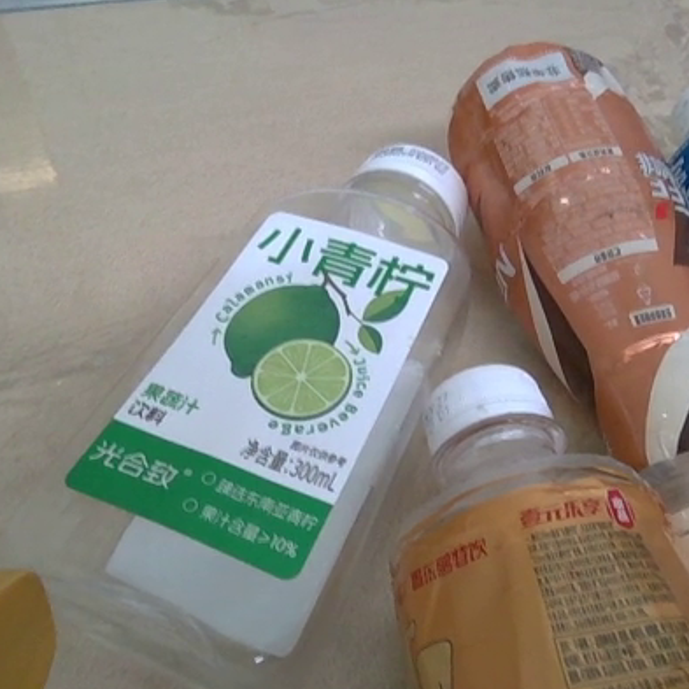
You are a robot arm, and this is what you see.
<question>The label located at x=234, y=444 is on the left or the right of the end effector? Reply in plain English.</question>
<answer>Relative to the end effector, the label located at x=234, y=444 falls on the left.</answer>
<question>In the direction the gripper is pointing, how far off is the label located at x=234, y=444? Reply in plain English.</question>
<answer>The approach depth from the fingertips to the label located at x=234, y=444 is about 49 mm.</answer>
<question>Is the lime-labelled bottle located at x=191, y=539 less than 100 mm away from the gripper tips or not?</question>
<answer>yep</answer>
